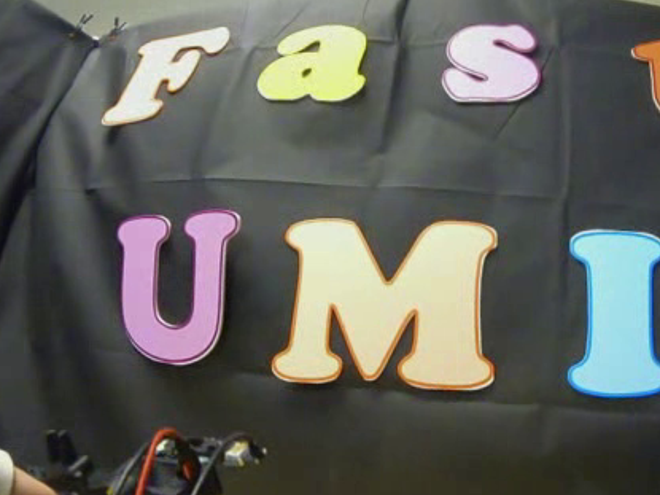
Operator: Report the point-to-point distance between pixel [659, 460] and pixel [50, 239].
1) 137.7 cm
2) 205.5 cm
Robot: 1
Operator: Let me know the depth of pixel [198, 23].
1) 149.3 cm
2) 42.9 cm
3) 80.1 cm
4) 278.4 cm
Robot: 1
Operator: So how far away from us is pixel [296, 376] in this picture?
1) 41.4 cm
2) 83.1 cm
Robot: 2
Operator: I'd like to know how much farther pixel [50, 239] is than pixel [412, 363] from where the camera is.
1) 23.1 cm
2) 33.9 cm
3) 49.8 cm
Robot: 2
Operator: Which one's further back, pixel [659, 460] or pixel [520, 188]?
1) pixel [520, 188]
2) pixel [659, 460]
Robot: 1
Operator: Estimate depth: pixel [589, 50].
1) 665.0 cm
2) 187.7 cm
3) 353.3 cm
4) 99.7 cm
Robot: 4
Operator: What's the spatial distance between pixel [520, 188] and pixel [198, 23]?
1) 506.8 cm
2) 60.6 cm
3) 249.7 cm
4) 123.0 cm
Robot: 4
